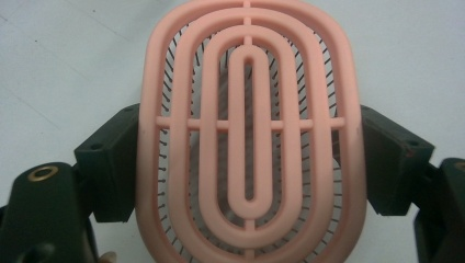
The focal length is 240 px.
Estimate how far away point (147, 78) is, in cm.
7.5
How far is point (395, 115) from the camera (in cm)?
11.3
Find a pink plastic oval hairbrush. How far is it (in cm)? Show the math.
Position in the image: (215, 216)
Opposite edges: (139, 131), (361, 131)
Span in pixels = 361 - 139 = 222 px
Actual span ~ 6.7 cm
Distance from the camera = focal length * actual span / span in pixels = 240 * 6.7 / 222 = 7.2 cm
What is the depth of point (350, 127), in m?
0.071
